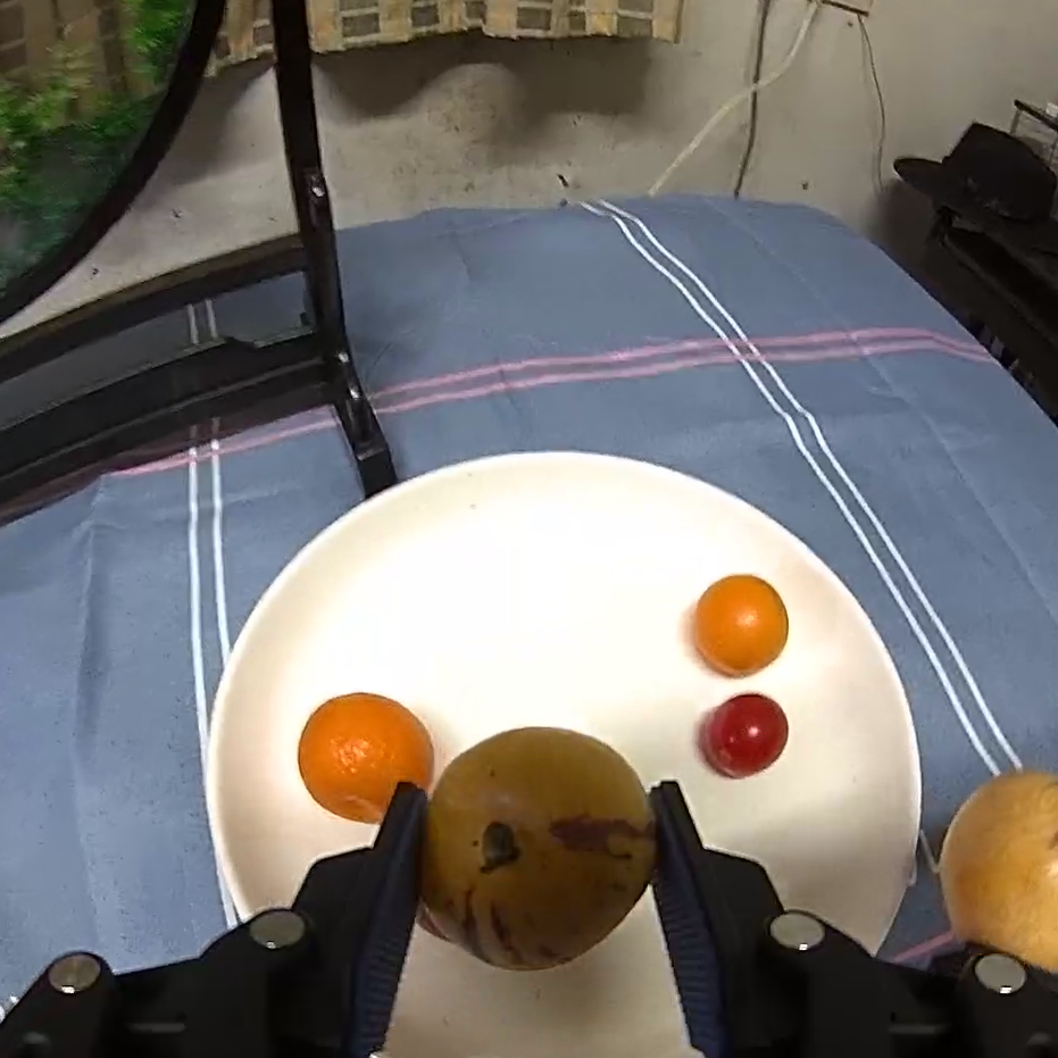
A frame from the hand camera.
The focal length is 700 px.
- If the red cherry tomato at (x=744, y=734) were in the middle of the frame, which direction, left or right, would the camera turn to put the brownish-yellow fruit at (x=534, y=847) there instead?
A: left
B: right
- A
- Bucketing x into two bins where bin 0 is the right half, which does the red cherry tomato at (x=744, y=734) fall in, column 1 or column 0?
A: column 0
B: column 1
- A
